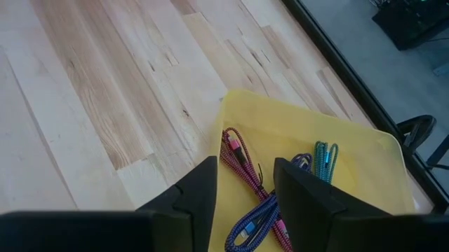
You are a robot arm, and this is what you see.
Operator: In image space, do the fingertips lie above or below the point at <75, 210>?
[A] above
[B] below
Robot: [A]
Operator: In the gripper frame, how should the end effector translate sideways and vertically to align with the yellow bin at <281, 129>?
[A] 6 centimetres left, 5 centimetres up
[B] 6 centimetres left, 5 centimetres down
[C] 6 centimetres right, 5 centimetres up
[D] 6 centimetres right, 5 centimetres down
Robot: [D]
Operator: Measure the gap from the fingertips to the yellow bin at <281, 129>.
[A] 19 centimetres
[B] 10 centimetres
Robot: [A]
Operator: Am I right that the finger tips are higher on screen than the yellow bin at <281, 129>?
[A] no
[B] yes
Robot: [A]
